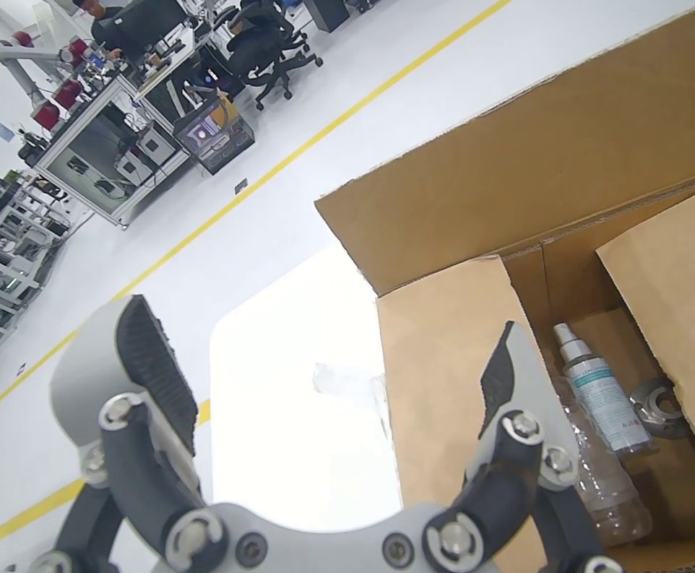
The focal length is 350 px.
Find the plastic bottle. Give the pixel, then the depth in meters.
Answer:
(593, 470), 0.306 meters

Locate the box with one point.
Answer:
(456, 391)

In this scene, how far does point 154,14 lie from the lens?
289.2 cm

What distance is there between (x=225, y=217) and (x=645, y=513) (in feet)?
8.206

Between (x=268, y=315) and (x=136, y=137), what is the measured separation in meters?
3.482

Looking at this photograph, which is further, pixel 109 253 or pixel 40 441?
pixel 109 253

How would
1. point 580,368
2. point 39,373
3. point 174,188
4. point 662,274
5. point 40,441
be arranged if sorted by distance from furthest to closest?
point 174,188, point 39,373, point 40,441, point 580,368, point 662,274

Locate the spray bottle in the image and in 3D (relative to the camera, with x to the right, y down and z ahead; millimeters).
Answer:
(593, 391), at (238, 101, 331)

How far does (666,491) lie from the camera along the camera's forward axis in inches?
11.10

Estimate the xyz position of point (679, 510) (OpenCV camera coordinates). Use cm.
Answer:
(28.4, 18.9, 27.0)

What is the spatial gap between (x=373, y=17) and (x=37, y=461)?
424.0 cm

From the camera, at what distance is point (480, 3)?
2.306 metres

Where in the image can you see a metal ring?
(654, 406)

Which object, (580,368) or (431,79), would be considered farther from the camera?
(431,79)

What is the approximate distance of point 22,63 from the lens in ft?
10.471

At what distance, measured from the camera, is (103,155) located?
3.166 m

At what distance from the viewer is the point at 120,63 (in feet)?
8.909

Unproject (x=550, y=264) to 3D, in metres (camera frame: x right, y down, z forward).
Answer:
(0.188, -0.021, 0.328)

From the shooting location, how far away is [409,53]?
7.866 ft

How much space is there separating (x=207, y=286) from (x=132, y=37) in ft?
8.015

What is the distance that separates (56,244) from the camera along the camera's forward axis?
4.466 metres
